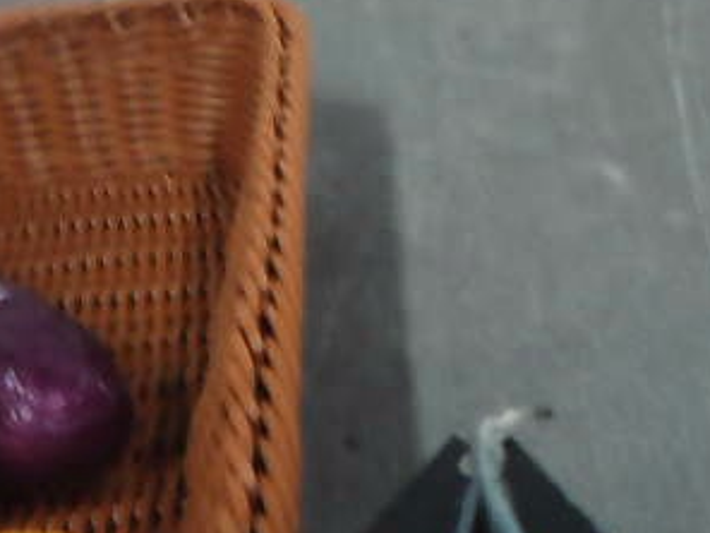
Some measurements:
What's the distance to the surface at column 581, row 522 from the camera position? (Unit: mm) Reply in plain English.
The depth of the surface at column 581, row 522 is 103 millimeters.

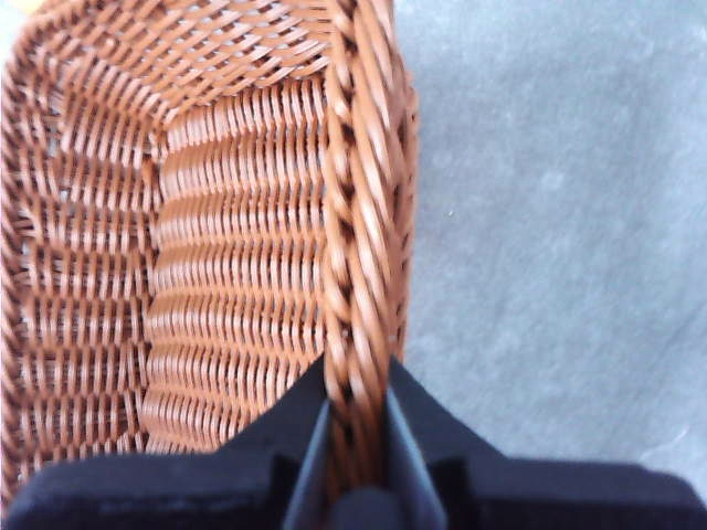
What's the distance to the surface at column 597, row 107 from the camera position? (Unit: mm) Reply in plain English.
The depth of the surface at column 597, row 107 is 261 millimeters.

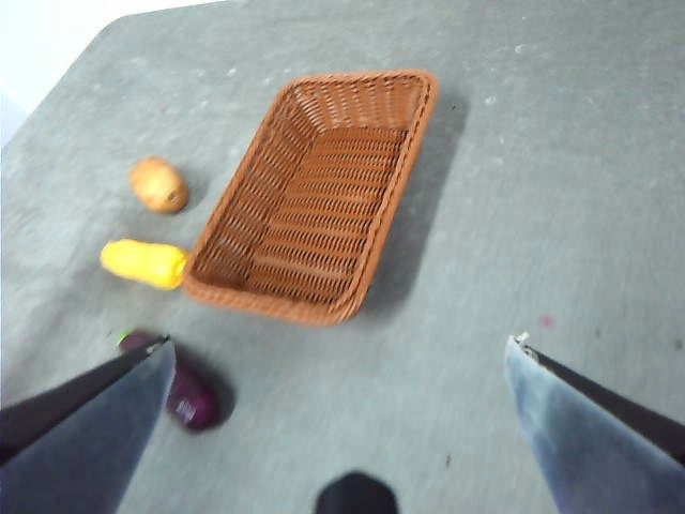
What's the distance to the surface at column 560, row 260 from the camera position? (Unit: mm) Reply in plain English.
The depth of the surface at column 560, row 260 is 406 millimeters.

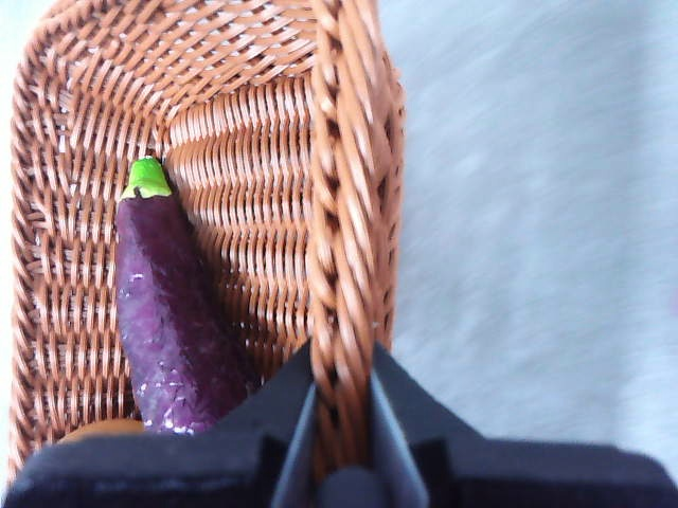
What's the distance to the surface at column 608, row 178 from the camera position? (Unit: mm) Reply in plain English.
The depth of the surface at column 608, row 178 is 234 millimeters.

